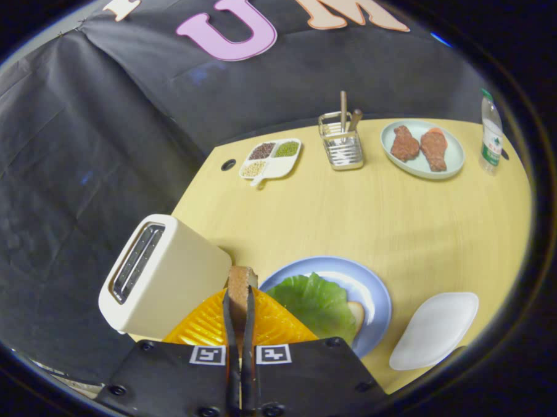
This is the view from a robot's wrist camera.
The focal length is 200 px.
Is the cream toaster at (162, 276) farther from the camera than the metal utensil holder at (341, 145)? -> no
